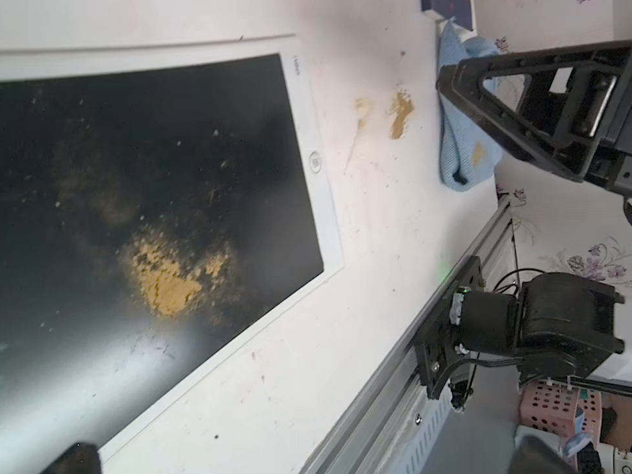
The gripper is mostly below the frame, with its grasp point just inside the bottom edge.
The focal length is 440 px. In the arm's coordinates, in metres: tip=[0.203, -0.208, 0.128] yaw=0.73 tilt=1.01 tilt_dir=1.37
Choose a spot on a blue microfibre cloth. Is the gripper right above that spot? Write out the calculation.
Blue microfibre cloth: pixel (469, 157)
Where the gripper would land: (59, 364)
Gap right in the image ≈ 0.418 m
Gap up in the image ≈ 0.134 m
Image right, in the arm's axes = (cos(yaw), sin(yaw)) = (cos(0.73), sin(0.73)) = (0.745, 0.667)
Image up, in the arm's axes = (-sin(yaw), cos(yaw)) = (-0.667, 0.745)
Move = gap right × image right + gap up × image up = 0.418 × (0.745, 0.667) + 0.134 × (-0.667, 0.745) = (0.222, 0.379) m
Target = tip + move = (0.203, -0.208) + (0.222, 0.379) = (0.425, 0.171) m
Distance to move = √(0.222² + 0.379²) = 0.439 m
Lined up (within 0.02 m)? 0.439 ≥ 0.02, so no
